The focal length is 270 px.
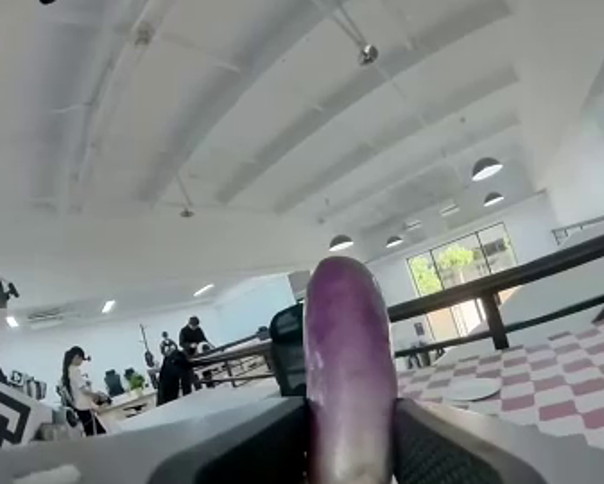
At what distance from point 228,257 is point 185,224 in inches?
40.28

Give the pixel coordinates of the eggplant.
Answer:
(348, 343)

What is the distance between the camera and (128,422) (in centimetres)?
159.7

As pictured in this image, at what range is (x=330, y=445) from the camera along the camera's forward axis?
83 millimetres

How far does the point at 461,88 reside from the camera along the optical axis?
365.0 cm

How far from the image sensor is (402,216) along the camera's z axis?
6.435 m

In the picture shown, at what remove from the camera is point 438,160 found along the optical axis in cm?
516.3

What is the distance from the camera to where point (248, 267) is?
18.001 ft

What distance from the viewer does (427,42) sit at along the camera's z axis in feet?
9.388

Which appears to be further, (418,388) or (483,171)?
(483,171)

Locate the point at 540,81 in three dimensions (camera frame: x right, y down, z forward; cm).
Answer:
(302.2, -227.3, 253.3)

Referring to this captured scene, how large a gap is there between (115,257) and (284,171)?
337.3 cm

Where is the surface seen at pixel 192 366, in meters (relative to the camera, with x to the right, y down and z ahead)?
(-1.151, 1.236, 2.572)

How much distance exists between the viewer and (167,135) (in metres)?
3.469

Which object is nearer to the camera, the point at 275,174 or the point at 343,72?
the point at 343,72

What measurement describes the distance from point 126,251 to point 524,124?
768.7 centimetres

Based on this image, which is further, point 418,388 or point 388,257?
point 388,257

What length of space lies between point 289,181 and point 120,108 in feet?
10.459
